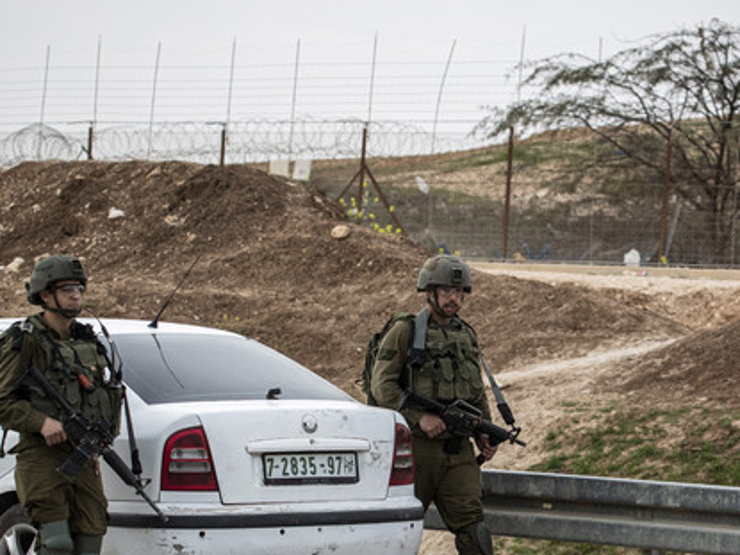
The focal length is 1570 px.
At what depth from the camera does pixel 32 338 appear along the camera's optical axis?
22.1ft

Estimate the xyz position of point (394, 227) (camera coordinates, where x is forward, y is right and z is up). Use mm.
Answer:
(28758, 457, 915)

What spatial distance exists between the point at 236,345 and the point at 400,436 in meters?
1.03

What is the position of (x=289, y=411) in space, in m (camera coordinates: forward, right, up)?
(6.98, -0.36, -0.60)

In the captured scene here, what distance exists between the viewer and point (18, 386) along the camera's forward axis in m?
6.67

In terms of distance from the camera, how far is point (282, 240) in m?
24.9

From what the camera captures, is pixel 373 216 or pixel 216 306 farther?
pixel 373 216

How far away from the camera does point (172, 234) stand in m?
26.2

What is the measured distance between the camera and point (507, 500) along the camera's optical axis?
861 centimetres

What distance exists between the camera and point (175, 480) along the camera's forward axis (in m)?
6.64

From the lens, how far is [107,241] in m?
26.4

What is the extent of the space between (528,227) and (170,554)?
21499mm

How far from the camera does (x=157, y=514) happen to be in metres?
6.59

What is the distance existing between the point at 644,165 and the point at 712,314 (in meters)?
7.82

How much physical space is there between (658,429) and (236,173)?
1471cm

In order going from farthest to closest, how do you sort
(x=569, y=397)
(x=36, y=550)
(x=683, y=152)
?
(x=683, y=152) > (x=569, y=397) > (x=36, y=550)

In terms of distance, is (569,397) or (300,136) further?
(300,136)

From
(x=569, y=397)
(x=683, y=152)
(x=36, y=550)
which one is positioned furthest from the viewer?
(x=683, y=152)

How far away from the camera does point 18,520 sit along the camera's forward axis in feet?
22.7

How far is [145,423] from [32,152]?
86.2ft

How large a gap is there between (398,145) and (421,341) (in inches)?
845

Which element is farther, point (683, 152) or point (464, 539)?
point (683, 152)

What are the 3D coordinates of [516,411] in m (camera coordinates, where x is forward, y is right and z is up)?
(15.63, 1.46, -1.33)
